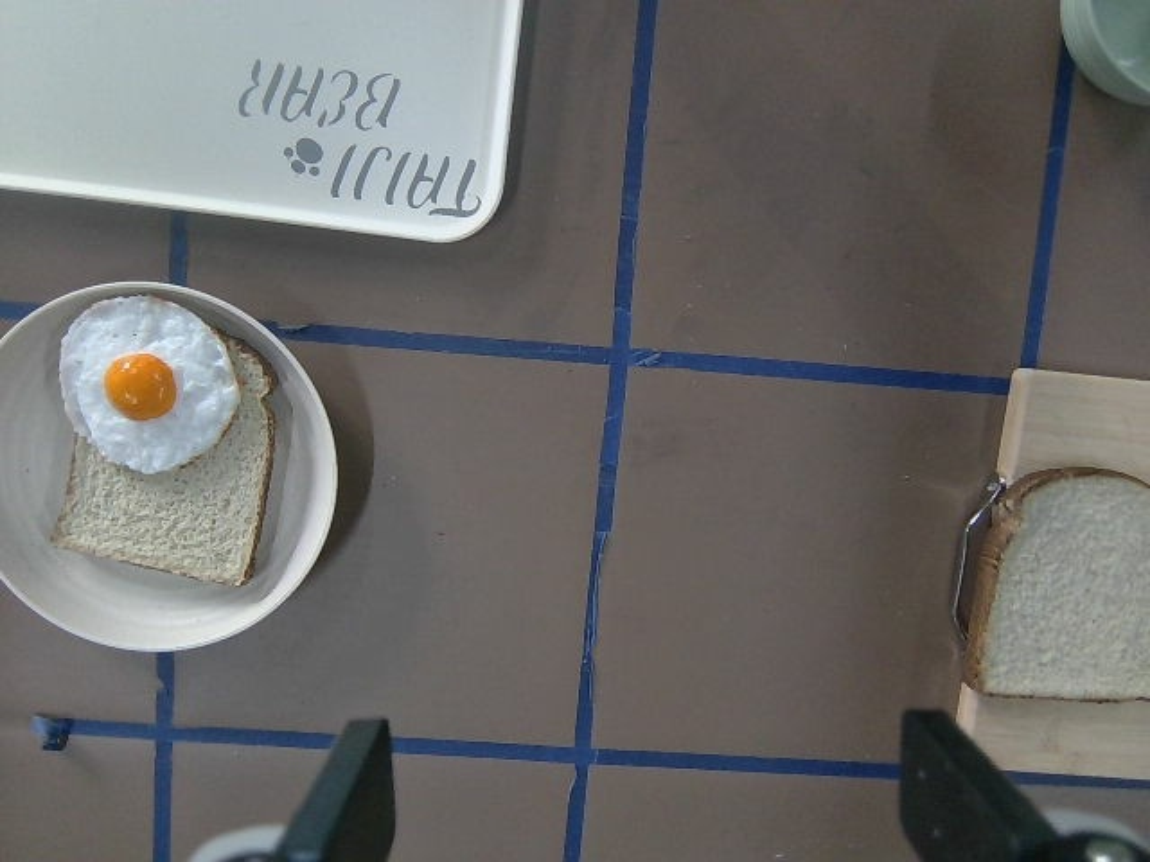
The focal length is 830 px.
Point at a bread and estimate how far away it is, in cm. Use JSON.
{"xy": [1061, 611], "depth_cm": 47.1}
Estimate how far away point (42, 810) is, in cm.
48.8
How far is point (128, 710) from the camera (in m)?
0.483
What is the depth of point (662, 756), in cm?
50.1
